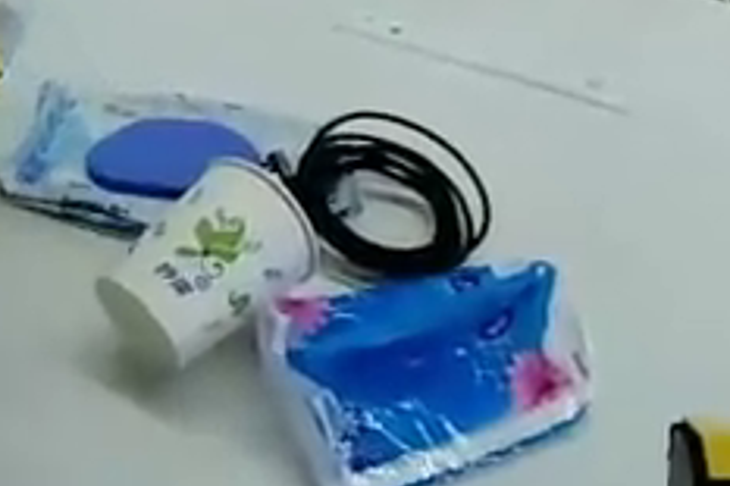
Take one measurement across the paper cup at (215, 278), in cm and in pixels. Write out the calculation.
True span ≈ 5.5 cm
Opposite edges: (160, 223), (253, 316)
Span in the image = √((253 - 160)² + (316 - 223)²) = 132 px
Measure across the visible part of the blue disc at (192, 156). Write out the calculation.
True span ≈ 10.4 cm
Opposite edges: (89, 156), (255, 156)
Span in the image = 255 - 89 = 166 px
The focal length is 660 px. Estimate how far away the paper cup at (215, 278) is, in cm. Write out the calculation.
Distance from the camera = focal length · true span / span in the image = 660 · 5.5 / 132 = 27.5 cm
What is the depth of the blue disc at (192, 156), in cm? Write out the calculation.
Distance from the camera = focal length · true span / span in the image = 660 · 10.4 / 166 = 41.3 cm
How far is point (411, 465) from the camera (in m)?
0.238
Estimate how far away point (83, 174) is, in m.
0.387
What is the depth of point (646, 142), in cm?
49.6
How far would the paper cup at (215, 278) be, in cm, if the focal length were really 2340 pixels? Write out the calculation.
Distance from the camera = focal length · true span / span in the image = 2340 · 5.5 / 132 = 97.5 cm
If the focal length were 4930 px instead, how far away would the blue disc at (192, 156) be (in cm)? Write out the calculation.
Distance from the camera = focal length · true span / span in the image = 4930 · 10.4 / 166 = 308.9 cm
